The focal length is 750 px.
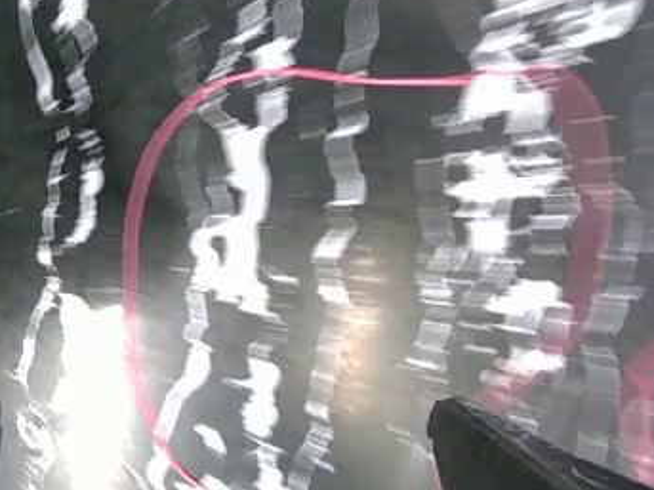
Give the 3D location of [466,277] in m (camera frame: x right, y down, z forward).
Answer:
(0.053, 0.013, 0.295)

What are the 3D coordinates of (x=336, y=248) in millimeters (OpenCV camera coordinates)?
(3, 2, 268)

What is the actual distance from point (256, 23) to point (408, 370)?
13.9 cm

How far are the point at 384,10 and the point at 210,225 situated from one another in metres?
0.093

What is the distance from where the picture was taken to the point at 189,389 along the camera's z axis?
0.824 ft

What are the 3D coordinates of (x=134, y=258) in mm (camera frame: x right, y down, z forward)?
(-62, 4, 236)

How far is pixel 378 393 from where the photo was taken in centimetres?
28.7

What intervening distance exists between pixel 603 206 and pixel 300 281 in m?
0.136

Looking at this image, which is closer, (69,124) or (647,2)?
(69,124)

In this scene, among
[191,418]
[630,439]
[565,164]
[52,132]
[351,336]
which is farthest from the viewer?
[630,439]

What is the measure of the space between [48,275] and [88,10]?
80 millimetres

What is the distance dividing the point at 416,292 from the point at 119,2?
146mm

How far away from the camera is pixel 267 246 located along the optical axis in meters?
0.256

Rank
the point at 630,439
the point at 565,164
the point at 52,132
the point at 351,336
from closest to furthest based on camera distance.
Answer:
the point at 52,132 → the point at 351,336 → the point at 565,164 → the point at 630,439

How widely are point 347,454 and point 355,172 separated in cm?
10.8

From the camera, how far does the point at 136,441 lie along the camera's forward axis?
0.805 feet

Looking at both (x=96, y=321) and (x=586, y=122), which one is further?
(x=586, y=122)

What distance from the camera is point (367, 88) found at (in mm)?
263

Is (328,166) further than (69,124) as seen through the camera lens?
Yes

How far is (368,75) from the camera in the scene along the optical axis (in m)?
0.263

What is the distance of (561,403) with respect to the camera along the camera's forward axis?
329 mm

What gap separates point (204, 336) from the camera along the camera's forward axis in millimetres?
251

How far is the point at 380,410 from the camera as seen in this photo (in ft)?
0.945
